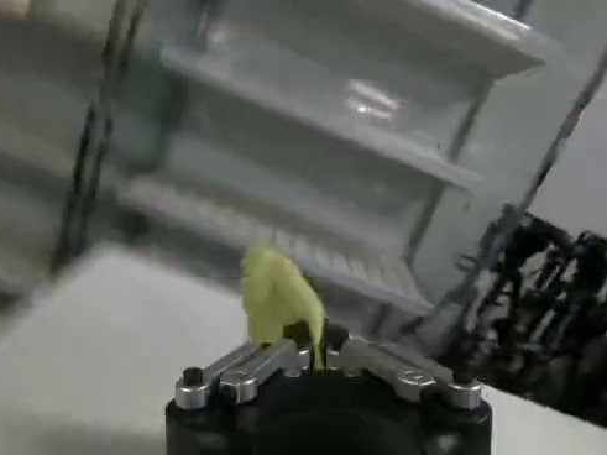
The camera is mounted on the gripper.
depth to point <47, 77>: 130 cm
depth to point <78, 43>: 127 cm
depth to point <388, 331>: 151 cm
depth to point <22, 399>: 32 cm
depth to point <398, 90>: 137 cm
